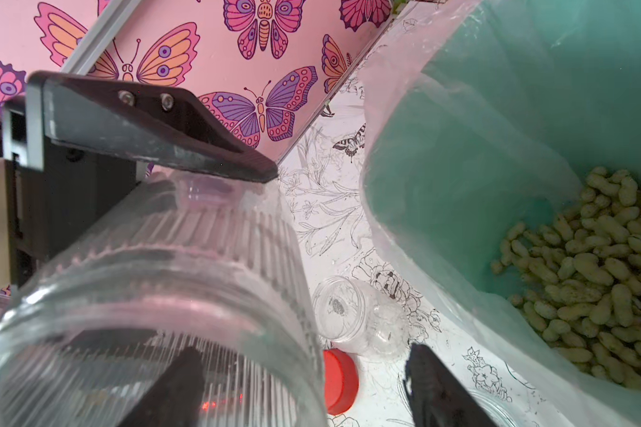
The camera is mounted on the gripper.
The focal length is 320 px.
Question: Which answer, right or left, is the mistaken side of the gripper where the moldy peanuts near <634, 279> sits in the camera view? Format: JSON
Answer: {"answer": "left"}

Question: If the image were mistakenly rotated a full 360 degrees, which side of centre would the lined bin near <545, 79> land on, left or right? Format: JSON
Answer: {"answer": "right"}

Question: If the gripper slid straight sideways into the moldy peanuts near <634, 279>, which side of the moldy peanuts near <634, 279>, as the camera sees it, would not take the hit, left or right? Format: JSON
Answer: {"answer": "right"}

